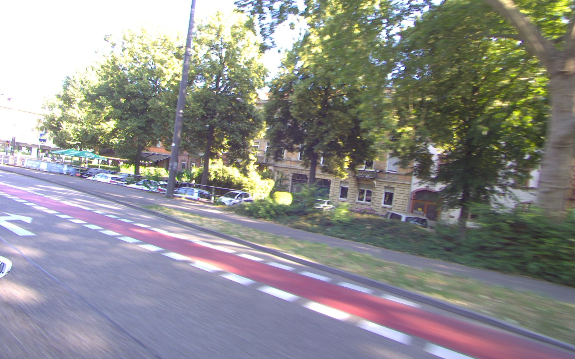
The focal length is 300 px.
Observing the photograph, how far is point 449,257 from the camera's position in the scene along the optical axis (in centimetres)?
772

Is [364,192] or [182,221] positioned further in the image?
[364,192]

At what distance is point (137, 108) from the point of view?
2992 cm

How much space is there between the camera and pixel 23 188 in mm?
13371

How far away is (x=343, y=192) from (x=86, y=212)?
2992cm

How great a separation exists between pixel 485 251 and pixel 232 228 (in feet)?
22.6

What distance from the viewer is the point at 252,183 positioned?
108ft

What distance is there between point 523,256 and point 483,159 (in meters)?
11.3

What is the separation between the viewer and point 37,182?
17.1 m

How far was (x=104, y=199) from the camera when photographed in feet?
42.8

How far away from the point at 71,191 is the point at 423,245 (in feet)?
51.9

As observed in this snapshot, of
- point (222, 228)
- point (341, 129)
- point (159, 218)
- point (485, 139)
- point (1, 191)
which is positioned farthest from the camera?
point (341, 129)

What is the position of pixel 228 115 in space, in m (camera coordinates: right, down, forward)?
(-5.35, -6.24, 26.36)

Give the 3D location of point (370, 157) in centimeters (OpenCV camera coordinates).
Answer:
(611, -216, 2196)

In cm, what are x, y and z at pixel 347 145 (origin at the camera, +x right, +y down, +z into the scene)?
(413, -283, 2087)

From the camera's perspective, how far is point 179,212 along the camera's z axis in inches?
431

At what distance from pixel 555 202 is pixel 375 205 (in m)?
26.0

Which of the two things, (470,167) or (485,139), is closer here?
(485,139)

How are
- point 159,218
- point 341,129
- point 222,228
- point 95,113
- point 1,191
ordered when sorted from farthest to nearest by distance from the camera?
point 95,113, point 341,129, point 1,191, point 159,218, point 222,228

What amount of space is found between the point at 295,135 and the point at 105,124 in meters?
18.9

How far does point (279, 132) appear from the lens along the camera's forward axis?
22.8 metres

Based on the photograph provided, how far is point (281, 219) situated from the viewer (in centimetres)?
1129

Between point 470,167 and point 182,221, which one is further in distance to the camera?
point 470,167
